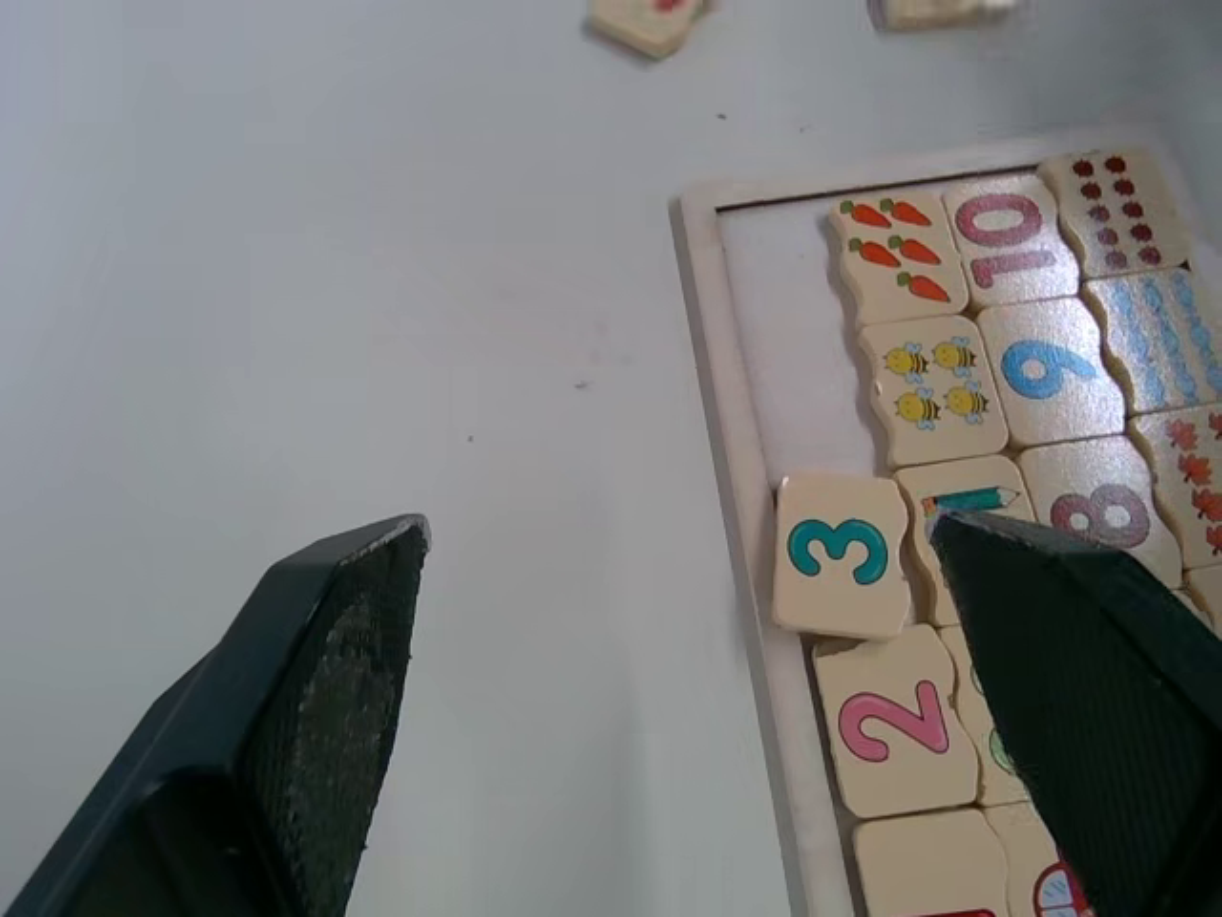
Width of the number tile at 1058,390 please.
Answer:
Something like 2.6 cm.
